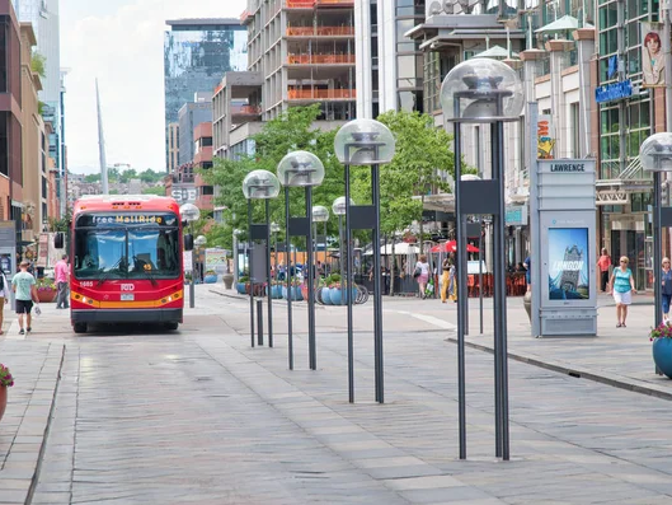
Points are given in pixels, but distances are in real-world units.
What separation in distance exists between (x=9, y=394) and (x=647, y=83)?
119ft

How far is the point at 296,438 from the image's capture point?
14191 mm

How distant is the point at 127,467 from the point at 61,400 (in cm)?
693

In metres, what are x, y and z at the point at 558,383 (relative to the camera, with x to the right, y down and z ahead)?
(3.00, 1.76, 20.17)

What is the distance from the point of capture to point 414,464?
11.9 m

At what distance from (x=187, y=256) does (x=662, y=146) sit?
43.3 metres

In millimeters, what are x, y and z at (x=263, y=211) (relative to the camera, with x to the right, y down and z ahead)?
(-3833, -2152, 79342)

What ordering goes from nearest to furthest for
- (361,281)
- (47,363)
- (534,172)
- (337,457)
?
(337,457)
(47,363)
(534,172)
(361,281)

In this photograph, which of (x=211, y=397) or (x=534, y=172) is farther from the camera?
(x=534, y=172)

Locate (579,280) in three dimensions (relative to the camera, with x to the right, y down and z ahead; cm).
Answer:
(473, 54, 2900)

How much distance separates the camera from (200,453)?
1306cm

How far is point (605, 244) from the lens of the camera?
58395mm

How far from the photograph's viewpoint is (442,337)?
31859 mm

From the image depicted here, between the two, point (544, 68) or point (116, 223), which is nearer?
point (116, 223)

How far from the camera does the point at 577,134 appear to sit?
60868 mm

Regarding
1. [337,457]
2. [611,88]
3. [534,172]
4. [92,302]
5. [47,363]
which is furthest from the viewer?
[611,88]

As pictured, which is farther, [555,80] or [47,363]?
[555,80]

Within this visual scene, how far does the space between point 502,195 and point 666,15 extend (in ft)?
134

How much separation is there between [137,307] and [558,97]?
31.4m

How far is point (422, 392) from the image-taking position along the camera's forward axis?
18.9m

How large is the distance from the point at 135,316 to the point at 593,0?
30143 mm

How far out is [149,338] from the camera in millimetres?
33437

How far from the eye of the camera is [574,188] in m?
29.0
